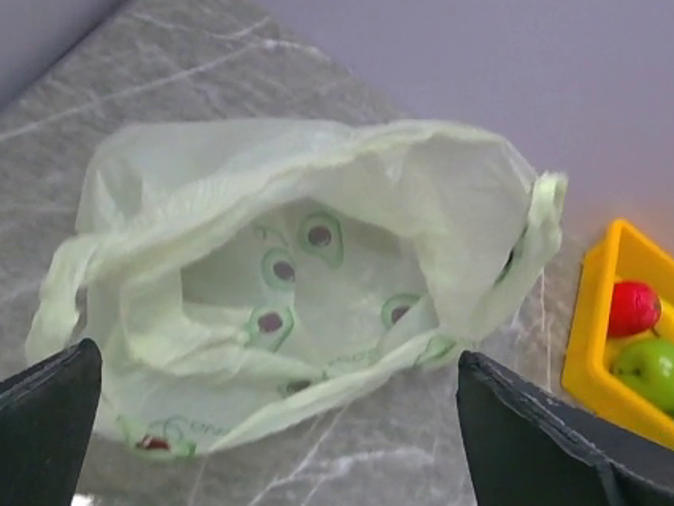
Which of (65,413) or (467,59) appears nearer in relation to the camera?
(65,413)

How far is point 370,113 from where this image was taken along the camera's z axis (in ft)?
2.439

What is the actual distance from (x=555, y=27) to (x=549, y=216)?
37.9 centimetres

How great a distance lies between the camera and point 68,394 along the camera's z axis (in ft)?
0.409

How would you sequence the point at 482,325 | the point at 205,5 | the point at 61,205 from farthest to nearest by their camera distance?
the point at 205,5
the point at 61,205
the point at 482,325

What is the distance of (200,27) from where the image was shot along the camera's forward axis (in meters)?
0.678

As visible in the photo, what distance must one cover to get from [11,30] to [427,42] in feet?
1.403

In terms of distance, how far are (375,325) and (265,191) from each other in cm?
24.6

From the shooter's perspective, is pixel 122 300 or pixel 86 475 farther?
pixel 86 475

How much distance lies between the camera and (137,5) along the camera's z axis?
2.127 feet

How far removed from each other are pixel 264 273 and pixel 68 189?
179 millimetres

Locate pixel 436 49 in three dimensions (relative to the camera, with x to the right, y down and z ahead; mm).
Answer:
(111, -227, 717)

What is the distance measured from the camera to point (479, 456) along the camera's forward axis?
0.433 ft

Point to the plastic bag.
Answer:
(305, 260)

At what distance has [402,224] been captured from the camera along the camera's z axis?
50.2 cm

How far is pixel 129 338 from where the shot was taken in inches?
14.33

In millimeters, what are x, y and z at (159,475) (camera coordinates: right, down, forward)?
(-128, 159, 430)

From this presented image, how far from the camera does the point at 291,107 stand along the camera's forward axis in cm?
68.3
